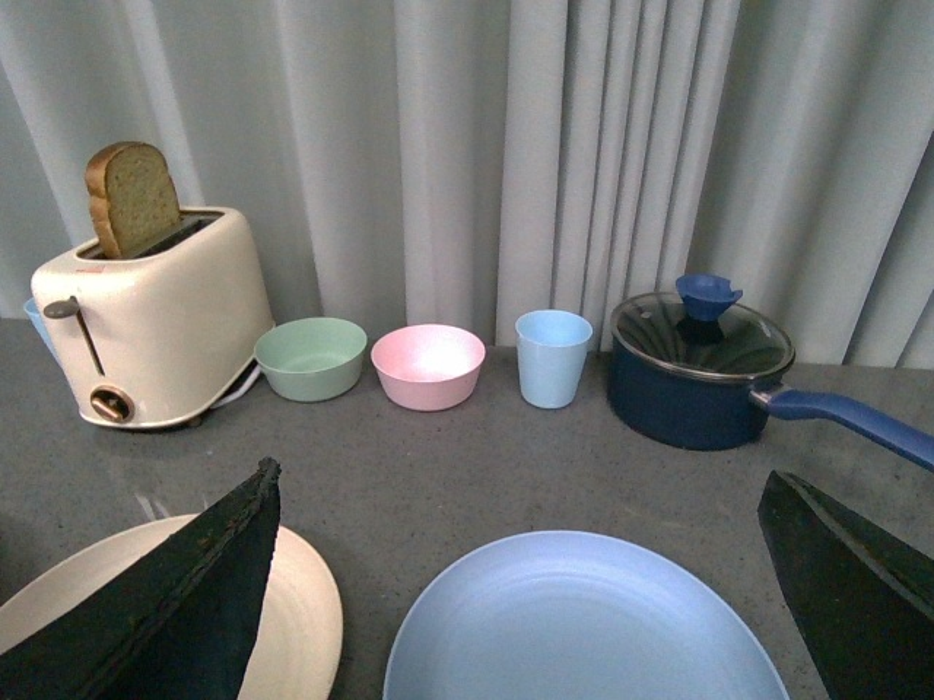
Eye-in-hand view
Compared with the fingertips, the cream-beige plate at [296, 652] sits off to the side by 111 millimetres to the left.
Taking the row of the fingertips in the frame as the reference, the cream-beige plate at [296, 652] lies below it.
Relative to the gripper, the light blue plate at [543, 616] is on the right.
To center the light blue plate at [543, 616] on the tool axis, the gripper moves 41 millimetres to the right and 267 millimetres down.
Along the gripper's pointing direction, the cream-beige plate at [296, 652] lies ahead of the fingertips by 135 millimetres.
